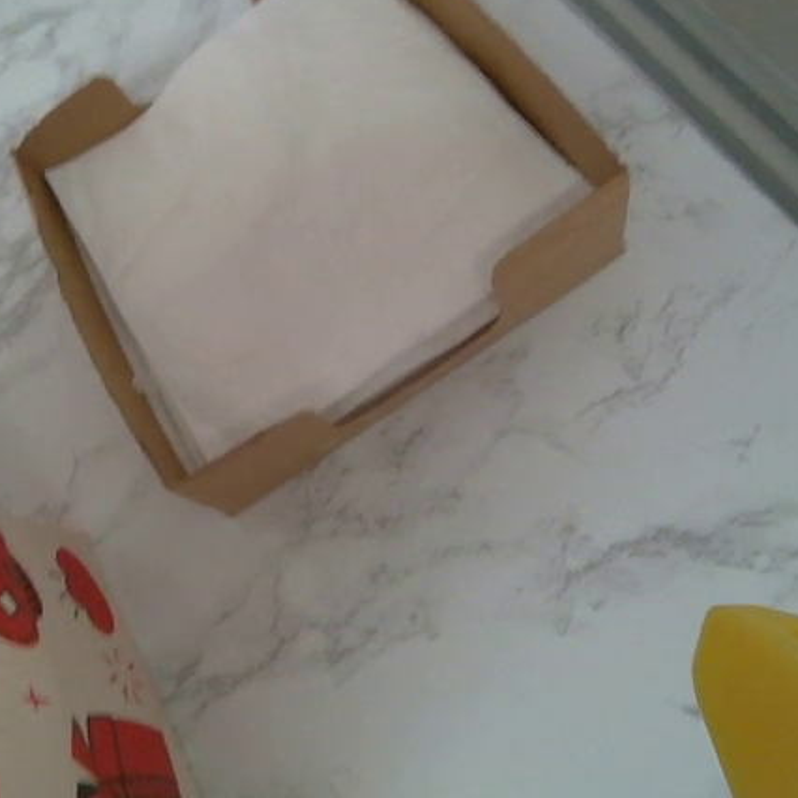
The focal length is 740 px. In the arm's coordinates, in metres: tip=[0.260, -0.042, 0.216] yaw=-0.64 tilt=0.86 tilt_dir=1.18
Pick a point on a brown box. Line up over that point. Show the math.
Brown box: pixel (557, 265)
Going straight down, the gripper lands at: (489, 654)
Error right in the picture ≈ 0.040 m
Error up in the picture ≈ 0.139 m
Picture right, in the arm's axes = (cos(yaw), sin(yaw)) = (cos(-0.64), sin(-0.64)) = (0.802, -0.597)
Picture up, in the arm's axes = (-sin(yaw), cos(yaw)) = (0.597, 0.802)
Move = error right × picture right + error up × picture up = 0.040 × (0.802, -0.597) + 0.139 × (0.597, 0.802) = (0.115, 0.088) m
Target = tip + move = (0.260, -0.042) + (0.115, 0.088) = (0.375, 0.046) m
Distance to move = √(0.115² + 0.088²) = 0.145 m
Lined up to begin with (within 0.02 m)? 0.145 ≥ 0.02, so no
